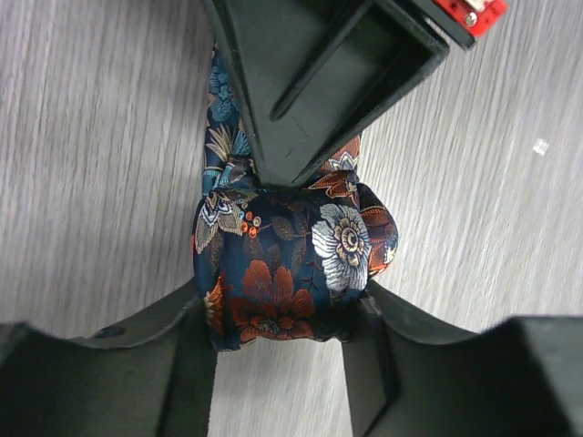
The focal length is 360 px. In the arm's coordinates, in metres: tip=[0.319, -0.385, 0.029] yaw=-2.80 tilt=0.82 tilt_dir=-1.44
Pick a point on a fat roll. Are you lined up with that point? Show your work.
Fat roll: at (287, 264)
Spot straight below the gripper: (284, 264)
Error right in the picture ≈ -0.008 m
Error up in the picture ≈ 0.009 m
Picture right, in the arm's axes = (cos(yaw), sin(yaw)) = (cos(-2.80), sin(-2.80)) = (-0.942, -0.335)
Picture up, in the arm's axes = (-sin(yaw), cos(yaw)) = (0.335, -0.942)
Move = error right × picture right + error up × picture up = -0.008 × (-0.942, -0.335) + 0.009 × (0.335, -0.942) = (0.011, -0.006) m
Goal = tip + move = (0.319, -0.385) + (0.011, -0.006) = (0.330, -0.391) m
Length of the move = √(0.011² + (-0.006)²) = 0.013 m
Lined up (within 0.02 m)? 0.013 < 0.02, so yes
